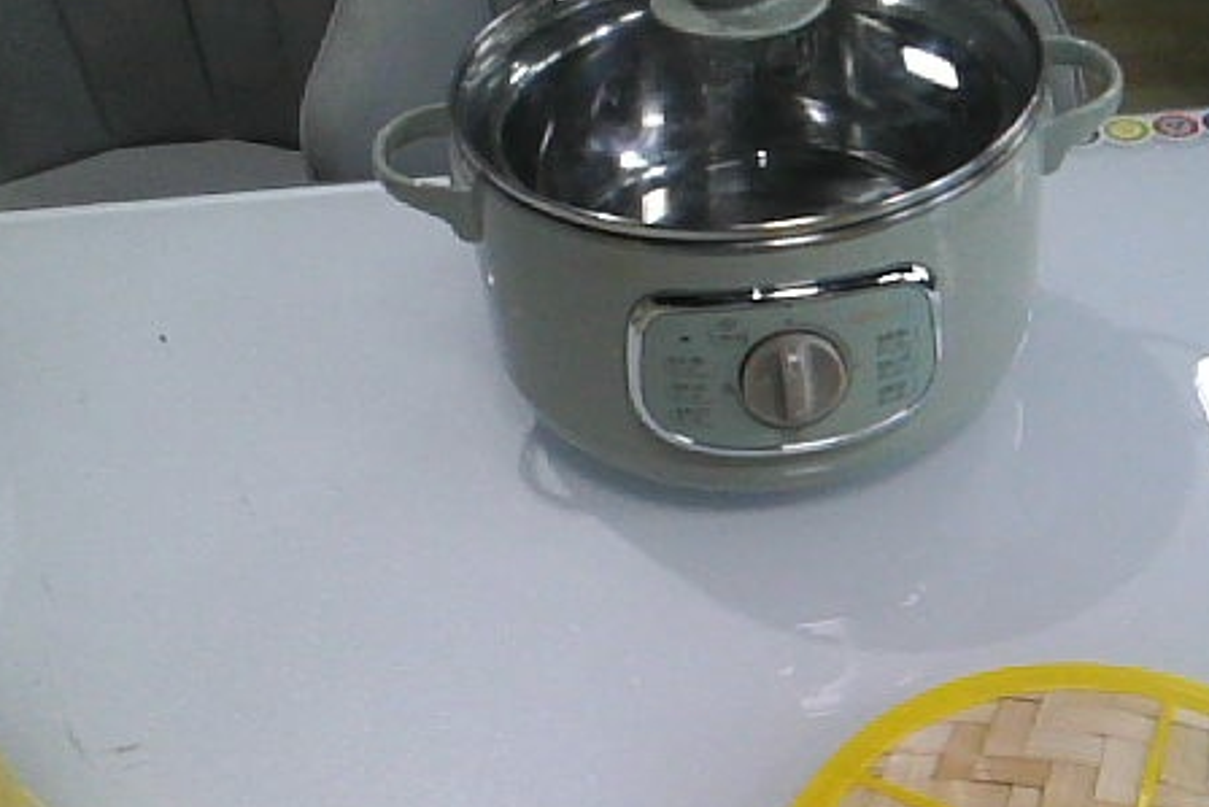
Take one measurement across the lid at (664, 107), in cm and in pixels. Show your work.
True size ≈ 22.8 cm
Endpoints: (454, 107), (1037, 107)
Apparent size = 1037 − 454 = 583 px
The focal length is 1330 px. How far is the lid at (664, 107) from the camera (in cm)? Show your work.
Distance from the camera = focal length × true size ÷ apparent size = 1330 × 22.8 ÷ 583 = 52.0 cm
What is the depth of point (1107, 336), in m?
0.640
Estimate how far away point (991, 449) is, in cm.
59.3
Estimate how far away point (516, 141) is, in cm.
53.7
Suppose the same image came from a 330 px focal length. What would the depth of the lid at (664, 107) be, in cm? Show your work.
Distance from the camera = focal length × true size ÷ apparent size = 330 × 22.8 ÷ 583 = 12.9 cm
